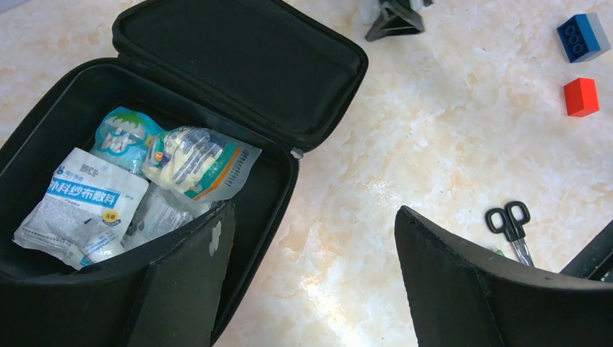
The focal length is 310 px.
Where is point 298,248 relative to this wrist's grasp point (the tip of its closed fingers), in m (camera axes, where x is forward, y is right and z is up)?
(0.230, -0.016, -0.071)

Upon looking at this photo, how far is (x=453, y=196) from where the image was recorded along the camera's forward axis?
41.6cm

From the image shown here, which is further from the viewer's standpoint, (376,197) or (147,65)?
(376,197)

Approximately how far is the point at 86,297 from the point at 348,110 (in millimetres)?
399

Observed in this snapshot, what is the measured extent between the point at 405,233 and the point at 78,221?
0.337 metres

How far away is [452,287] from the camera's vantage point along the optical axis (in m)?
0.086

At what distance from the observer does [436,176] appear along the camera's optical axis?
420mm

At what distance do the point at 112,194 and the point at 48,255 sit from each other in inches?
3.78

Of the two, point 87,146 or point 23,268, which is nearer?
point 23,268

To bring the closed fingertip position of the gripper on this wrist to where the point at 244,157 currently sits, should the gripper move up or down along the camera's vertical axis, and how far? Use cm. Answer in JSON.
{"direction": "up", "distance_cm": 3.7}

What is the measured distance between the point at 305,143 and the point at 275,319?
20.6 cm

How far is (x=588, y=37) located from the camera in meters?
0.464

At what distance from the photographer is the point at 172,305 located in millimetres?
86

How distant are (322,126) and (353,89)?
0.086 metres

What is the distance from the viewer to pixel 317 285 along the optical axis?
1.219ft

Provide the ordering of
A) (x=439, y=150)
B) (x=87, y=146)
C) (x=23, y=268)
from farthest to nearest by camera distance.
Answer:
(x=439, y=150), (x=87, y=146), (x=23, y=268)

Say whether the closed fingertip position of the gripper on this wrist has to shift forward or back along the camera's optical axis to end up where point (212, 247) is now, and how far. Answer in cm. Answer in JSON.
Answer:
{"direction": "back", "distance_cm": 3.0}

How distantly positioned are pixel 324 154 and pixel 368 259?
0.144m

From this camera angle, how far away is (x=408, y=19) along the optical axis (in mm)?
371

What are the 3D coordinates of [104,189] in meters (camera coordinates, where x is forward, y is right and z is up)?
(0.323, -0.216, -0.017)

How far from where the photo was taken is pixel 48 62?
15.56 inches

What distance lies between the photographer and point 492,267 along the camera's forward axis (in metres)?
0.078

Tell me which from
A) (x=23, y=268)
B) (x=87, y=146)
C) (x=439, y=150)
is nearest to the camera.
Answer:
(x=23, y=268)

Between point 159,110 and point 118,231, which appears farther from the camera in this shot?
point 159,110

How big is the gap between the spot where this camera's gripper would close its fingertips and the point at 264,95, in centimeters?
21.0

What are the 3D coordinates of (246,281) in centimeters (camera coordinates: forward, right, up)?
(28.5, -6.0, -9.9)

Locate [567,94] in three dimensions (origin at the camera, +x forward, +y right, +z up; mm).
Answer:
(470, 390, 121)
